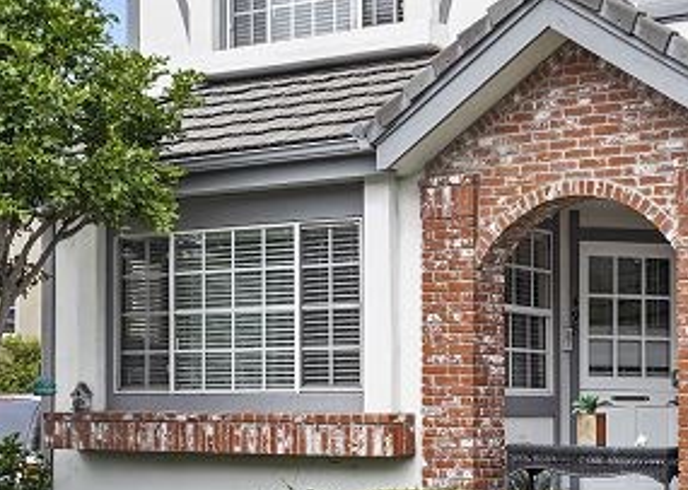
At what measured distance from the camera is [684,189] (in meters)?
11.1

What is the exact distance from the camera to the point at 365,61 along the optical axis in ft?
47.4

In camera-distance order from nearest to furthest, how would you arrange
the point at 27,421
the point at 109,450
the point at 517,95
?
the point at 517,95, the point at 109,450, the point at 27,421

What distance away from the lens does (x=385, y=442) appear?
1238 centimetres

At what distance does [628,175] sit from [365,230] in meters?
2.32

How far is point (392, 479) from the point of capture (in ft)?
41.4

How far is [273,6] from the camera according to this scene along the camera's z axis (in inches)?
596

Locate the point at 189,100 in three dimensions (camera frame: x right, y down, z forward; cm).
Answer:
(-122, -115, 1322)

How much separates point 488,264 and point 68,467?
179 inches

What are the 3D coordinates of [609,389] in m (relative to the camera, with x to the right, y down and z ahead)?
(2.28, 1.25, 14.17)

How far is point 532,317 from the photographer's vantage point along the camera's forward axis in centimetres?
1379

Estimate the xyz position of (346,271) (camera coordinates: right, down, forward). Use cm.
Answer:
(2, 21, 1304)

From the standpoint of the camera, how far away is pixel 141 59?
12835mm

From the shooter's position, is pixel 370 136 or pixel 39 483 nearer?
pixel 370 136

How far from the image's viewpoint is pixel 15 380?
1361 inches

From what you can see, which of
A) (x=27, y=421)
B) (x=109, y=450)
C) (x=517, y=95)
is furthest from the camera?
(x=27, y=421)

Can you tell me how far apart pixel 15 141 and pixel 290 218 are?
237cm

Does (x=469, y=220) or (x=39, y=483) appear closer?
(x=469, y=220)

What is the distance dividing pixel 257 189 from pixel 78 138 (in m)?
1.58

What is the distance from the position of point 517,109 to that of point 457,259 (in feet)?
3.94

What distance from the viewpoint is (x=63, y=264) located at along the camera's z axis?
14758 mm

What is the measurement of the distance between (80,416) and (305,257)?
99.7 inches

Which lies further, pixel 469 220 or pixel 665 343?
pixel 665 343
